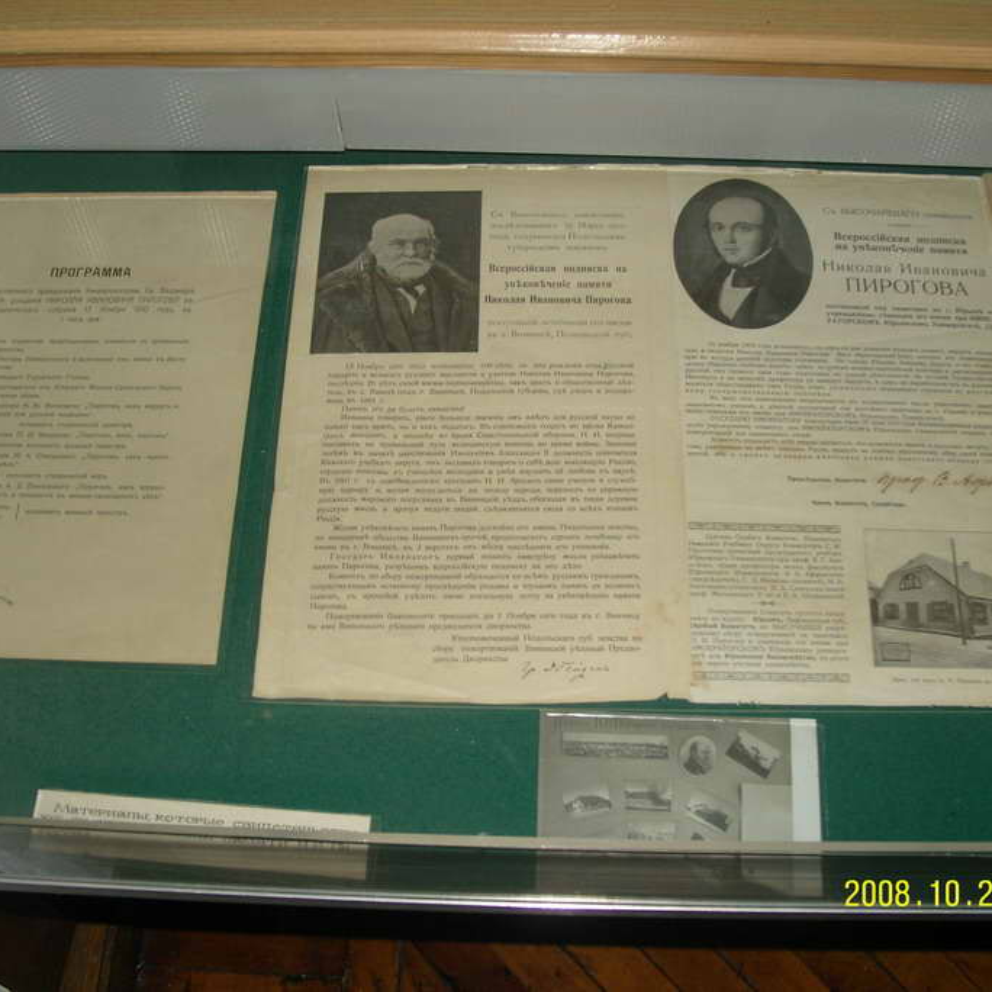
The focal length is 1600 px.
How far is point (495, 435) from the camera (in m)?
0.883
